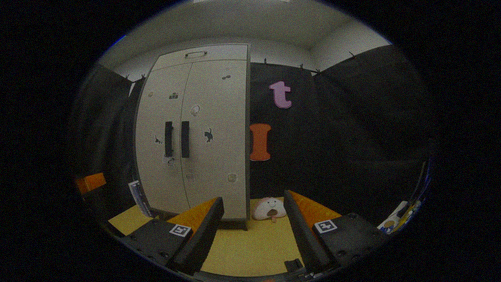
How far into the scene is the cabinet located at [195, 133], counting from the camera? About 45.6 centimeters
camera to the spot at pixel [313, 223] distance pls About 7.5 centimeters
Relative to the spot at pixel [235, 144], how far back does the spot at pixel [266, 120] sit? About 63.4 centimeters
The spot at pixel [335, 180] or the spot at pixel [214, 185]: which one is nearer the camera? The spot at pixel [214, 185]
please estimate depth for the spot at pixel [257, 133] About 108.6 centimeters
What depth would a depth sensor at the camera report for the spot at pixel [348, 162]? About 71.6 centimeters
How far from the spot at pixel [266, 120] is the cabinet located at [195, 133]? About 76.8 centimeters
